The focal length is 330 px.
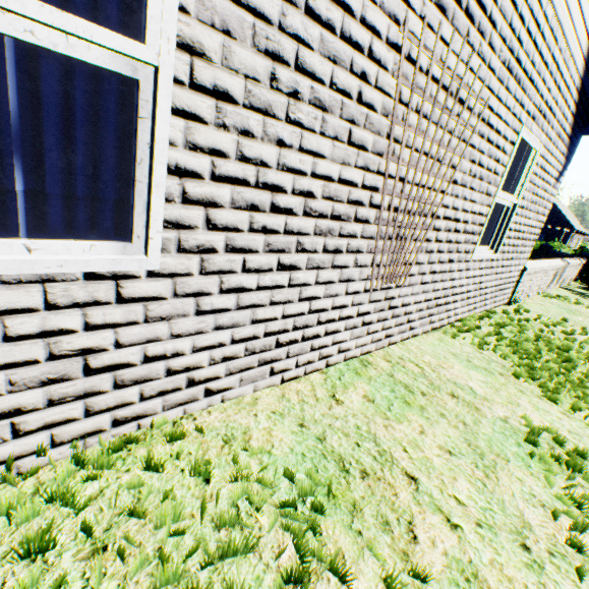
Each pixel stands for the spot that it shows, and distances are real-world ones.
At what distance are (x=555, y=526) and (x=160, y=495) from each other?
6.48 feet

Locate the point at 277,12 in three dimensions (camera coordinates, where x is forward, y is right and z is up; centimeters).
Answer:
(142, -8, 125)

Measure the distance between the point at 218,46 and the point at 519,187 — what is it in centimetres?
472

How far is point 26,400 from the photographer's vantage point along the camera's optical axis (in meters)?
1.36

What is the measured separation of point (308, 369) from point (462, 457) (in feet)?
3.92

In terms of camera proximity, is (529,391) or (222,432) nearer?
(222,432)

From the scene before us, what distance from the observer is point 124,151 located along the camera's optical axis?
5.13ft

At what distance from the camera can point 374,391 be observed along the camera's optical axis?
2622 mm

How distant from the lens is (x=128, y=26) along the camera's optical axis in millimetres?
1396

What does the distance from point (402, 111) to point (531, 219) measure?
14.9ft

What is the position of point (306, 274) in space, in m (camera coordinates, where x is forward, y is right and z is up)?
(2.22, 0.08, 0.14)

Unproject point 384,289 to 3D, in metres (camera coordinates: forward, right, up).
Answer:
(3.01, 0.83, 0.05)

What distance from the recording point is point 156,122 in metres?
1.27

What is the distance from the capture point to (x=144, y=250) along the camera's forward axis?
1.47 m

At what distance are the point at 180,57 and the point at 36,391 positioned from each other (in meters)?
1.47

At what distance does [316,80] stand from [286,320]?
4.70ft

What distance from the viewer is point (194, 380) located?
6.30 feet

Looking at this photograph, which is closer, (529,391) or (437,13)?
(437,13)

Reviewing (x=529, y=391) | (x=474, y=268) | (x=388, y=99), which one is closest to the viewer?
(x=388, y=99)

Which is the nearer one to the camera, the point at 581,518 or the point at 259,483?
the point at 259,483

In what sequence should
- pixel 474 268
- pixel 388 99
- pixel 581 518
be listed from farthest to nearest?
pixel 474 268, pixel 388 99, pixel 581 518

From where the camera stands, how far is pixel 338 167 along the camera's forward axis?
6.65 feet

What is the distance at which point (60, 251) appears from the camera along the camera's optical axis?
127 cm
